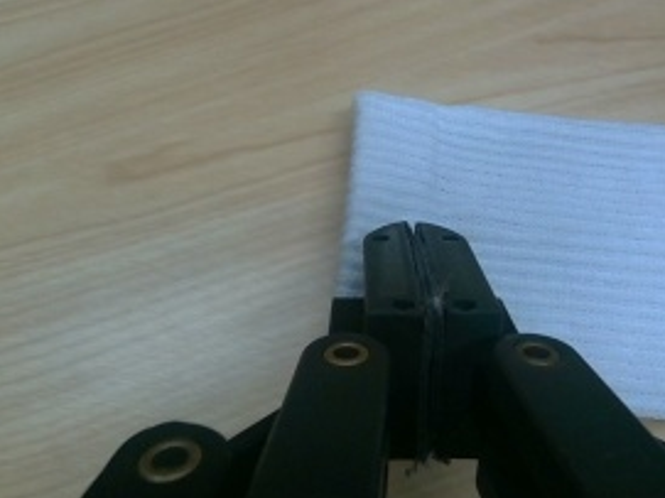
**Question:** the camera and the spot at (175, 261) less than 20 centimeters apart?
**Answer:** yes

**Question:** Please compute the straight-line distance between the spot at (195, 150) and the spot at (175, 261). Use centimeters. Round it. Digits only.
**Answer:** 3

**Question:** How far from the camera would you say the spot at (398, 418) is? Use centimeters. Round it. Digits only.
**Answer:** 8

